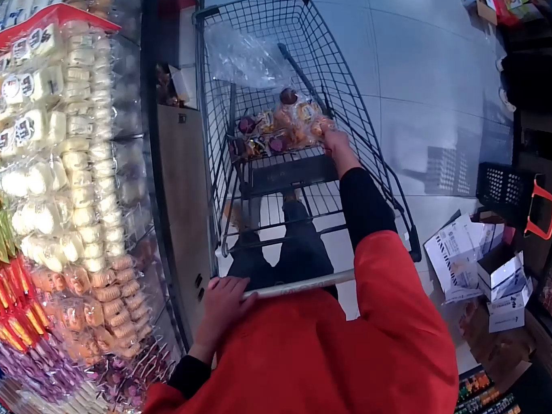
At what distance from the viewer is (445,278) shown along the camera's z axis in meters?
1.706

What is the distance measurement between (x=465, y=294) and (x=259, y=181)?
224.1cm

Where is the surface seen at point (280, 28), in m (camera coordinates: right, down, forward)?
(0.035, -0.681, 0.775)

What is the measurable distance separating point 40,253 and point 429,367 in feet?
2.164

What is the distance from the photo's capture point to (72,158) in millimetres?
378

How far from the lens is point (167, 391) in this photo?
0.343m

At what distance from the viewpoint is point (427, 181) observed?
1.469 m

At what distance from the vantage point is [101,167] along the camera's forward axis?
473 mm

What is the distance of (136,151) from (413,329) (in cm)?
76.6

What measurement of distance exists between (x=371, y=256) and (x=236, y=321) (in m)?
0.331

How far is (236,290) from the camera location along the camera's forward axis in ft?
1.755

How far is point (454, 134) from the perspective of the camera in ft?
4.457

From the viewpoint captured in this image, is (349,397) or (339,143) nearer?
(349,397)

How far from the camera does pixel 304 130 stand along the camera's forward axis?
0.858m

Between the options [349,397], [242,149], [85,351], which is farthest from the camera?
[242,149]

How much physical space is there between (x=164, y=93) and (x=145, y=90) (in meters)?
0.429

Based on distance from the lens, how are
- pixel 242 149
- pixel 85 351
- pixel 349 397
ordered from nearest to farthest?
pixel 349 397 → pixel 85 351 → pixel 242 149

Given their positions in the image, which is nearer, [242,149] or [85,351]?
[85,351]

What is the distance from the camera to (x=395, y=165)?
143.1 cm

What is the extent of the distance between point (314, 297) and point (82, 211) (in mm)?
558

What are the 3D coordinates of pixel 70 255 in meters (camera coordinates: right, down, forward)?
(-0.431, 0.103, 0.388)

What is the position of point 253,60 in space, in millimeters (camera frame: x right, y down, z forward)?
(-73, -552, 818)
